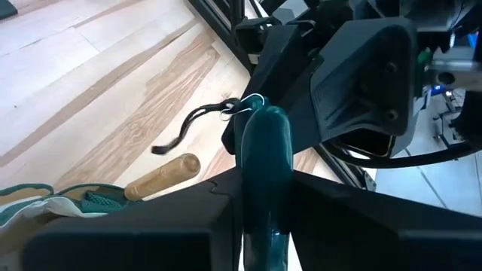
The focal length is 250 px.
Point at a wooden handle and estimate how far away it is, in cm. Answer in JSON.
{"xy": [181, 168], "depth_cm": 14.9}
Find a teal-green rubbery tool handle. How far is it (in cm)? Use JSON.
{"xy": [261, 123], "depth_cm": 8.1}
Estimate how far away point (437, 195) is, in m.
3.539
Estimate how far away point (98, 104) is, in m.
0.312
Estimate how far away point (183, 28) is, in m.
0.422
